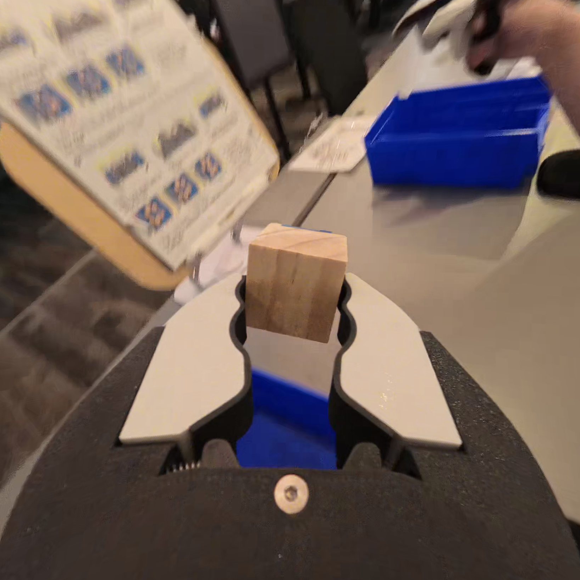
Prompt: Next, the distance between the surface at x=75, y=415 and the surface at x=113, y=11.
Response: around 507 millimetres

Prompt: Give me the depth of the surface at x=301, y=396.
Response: around 282 millimetres

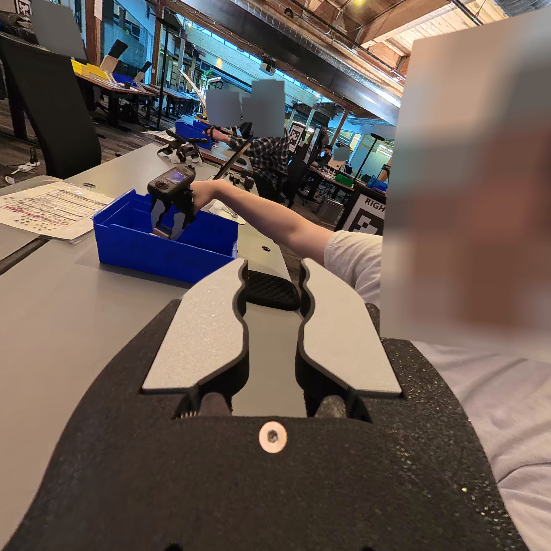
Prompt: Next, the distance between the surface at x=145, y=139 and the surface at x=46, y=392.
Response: around 5336 millimetres

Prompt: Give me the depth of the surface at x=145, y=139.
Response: around 4343 millimetres

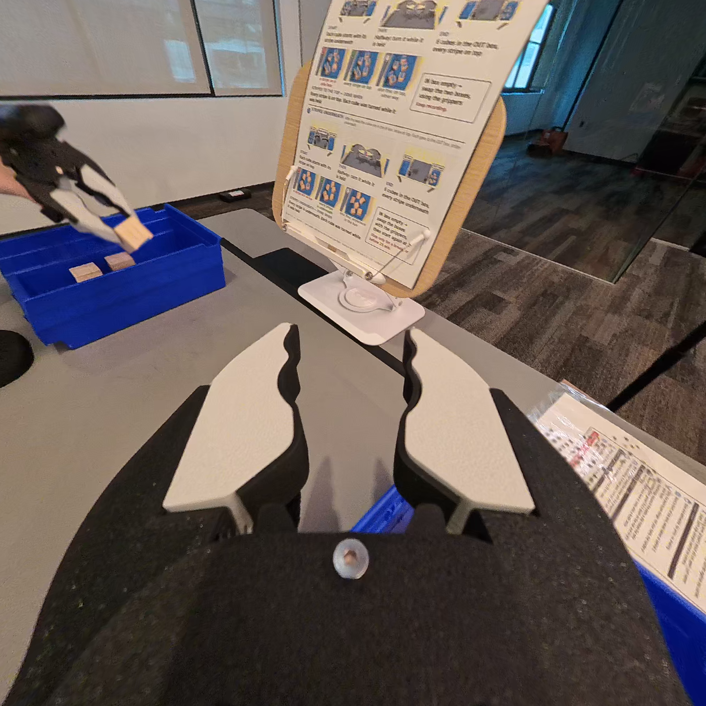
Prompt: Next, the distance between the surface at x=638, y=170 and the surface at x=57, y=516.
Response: around 6927 millimetres

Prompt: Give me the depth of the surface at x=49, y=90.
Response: around 1894 millimetres

